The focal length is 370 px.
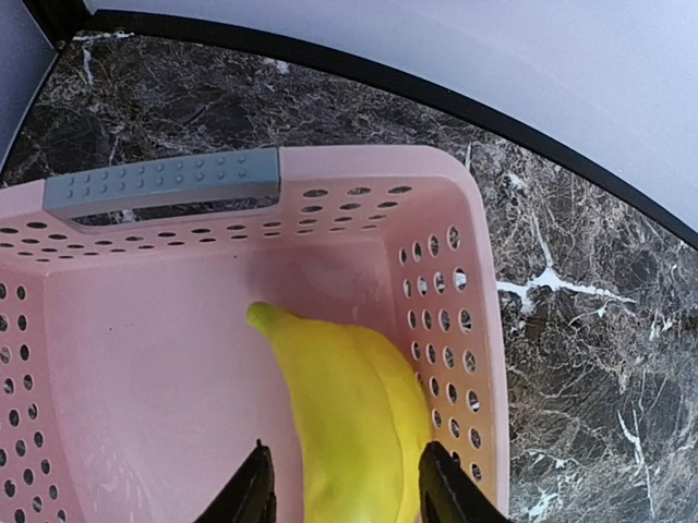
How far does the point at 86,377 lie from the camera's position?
158 mm

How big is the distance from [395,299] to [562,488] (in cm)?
19.5

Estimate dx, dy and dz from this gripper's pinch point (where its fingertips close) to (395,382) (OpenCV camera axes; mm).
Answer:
(21, -5, 55)

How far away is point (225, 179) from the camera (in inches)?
4.16

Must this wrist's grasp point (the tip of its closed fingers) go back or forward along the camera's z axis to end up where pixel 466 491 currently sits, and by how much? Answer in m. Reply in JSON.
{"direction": "back", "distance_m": 0.027}

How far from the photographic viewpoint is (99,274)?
0.547 ft

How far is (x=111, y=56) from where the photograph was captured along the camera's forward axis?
185 mm

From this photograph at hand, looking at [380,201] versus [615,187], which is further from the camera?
[615,187]

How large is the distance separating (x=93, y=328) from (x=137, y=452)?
6.9cm

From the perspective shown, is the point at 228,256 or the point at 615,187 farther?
the point at 615,187

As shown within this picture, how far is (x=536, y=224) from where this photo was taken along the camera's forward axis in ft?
0.723

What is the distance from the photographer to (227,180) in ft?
0.347

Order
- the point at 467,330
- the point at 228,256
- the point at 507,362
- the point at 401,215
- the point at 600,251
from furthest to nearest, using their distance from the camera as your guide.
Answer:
the point at 600,251, the point at 507,362, the point at 228,256, the point at 401,215, the point at 467,330

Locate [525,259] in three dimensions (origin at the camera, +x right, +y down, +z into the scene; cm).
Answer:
(11.6, -0.2, 21.5)

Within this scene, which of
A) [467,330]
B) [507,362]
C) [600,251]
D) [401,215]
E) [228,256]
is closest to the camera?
[467,330]

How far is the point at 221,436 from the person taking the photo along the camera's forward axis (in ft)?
0.548

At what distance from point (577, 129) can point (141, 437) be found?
0.347 m

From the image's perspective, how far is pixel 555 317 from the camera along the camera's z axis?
0.215 metres

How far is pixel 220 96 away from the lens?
194 mm

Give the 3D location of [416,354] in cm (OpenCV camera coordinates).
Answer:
(3.6, 4.3, 17.1)

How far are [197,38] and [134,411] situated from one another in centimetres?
22.7

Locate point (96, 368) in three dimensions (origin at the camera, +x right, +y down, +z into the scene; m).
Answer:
(-0.125, 0.055, 0.160)

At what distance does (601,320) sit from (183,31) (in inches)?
13.98

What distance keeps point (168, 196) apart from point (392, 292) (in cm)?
12.1

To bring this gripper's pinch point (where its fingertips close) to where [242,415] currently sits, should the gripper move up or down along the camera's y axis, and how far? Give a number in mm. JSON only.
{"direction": "down", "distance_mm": 21}

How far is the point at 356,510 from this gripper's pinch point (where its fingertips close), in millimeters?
34
